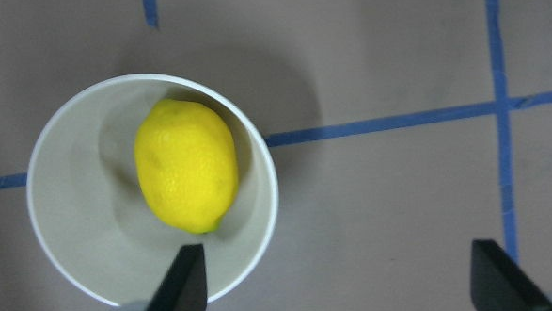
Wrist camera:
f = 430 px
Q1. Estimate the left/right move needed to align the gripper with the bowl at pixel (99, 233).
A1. left by 0.151 meters

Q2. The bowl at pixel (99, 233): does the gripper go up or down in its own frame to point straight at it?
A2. down

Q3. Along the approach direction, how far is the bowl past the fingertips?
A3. 0.132 meters

